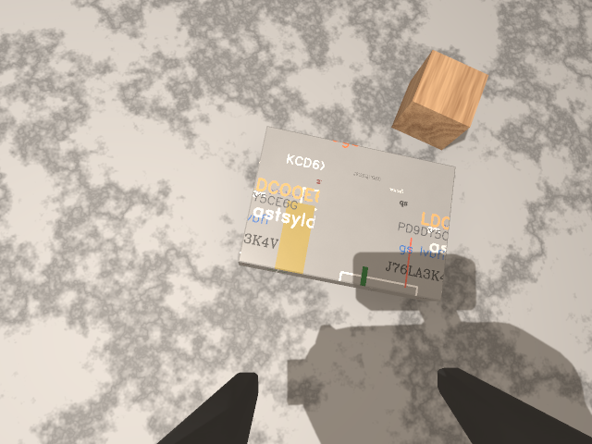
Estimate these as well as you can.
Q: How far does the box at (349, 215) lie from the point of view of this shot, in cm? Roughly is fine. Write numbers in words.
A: Thirty centimetres
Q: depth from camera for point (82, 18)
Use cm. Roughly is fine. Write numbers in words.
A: Thirty-four centimetres
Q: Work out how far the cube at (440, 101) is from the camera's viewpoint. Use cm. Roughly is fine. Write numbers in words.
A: Thirty centimetres
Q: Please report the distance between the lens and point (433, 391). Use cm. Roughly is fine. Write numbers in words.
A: Thirty-one centimetres
